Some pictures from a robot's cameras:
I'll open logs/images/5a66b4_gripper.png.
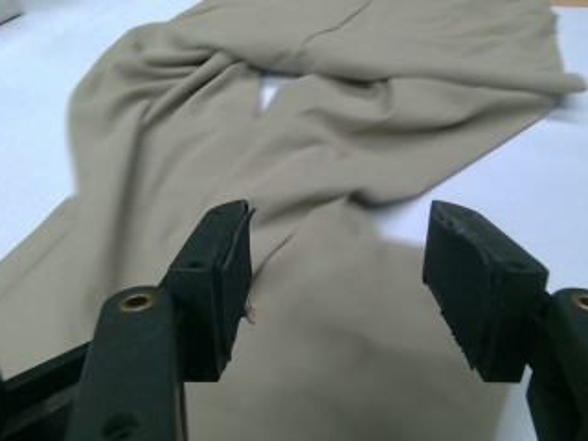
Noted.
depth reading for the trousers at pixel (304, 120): 10.2 inches
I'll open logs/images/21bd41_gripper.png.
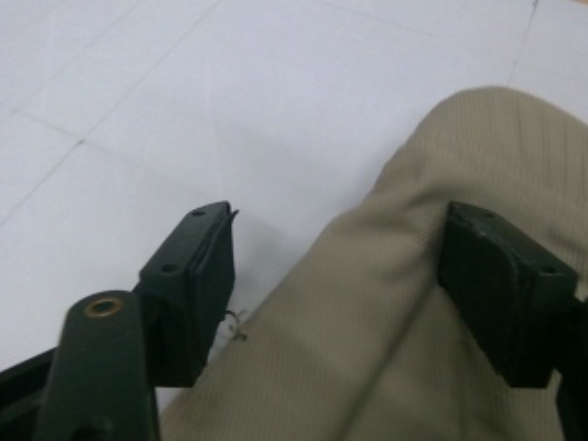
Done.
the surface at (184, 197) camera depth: 4.7 inches
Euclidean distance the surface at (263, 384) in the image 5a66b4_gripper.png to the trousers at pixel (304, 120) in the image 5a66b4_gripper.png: 6.6 inches
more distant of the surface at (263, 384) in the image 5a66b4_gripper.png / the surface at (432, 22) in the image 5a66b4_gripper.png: The surface at (432, 22) in the image 5a66b4_gripper.png
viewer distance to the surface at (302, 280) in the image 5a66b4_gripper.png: 7.0 inches
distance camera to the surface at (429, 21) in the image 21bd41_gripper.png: 6.2 inches
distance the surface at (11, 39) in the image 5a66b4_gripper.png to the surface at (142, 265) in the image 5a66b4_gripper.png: 13.8 inches
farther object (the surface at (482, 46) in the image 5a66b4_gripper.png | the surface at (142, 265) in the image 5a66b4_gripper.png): The surface at (482, 46) in the image 5a66b4_gripper.png
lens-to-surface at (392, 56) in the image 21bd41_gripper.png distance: 5.8 inches
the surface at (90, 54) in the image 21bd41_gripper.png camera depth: 5.8 inches
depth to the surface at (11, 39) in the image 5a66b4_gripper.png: 15.6 inches
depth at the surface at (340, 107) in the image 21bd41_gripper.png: 5.3 inches
